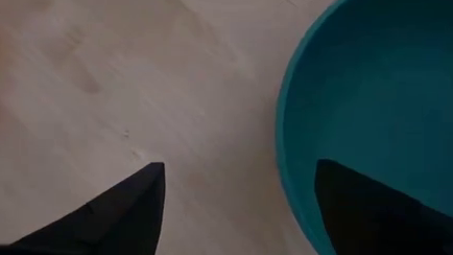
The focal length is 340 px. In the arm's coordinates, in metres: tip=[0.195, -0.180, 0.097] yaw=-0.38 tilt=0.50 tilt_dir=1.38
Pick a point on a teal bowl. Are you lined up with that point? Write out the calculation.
Teal bowl: at (409, 94)
Going straight down, the gripper lands at: (240, 163)
Gap right in the picture ≈ 0.097 m
Gap up in the picture ≈ 0.039 m
Picture right, in the arm's axes = (cos(yaw), sin(yaw)) = (cos(-0.38), sin(-0.38)) = (0.929, -0.371)
Picture up, in the arm's axes = (-sin(yaw), cos(yaw)) = (0.371, 0.929)
Move = gap right · picture right + gap up · picture up = 0.097 · (0.929, -0.371) + 0.039 · (0.371, 0.929) = (0.105, 0.000) m
New position = tip + move = (0.195, -0.180) + (0.105, 0.000) = (0.300, -0.180) m
Length of the move = √(0.105² + 0.000²) = 0.105 m
Lined up (within 0.02 m)? 0.105 ≥ 0.02, so no
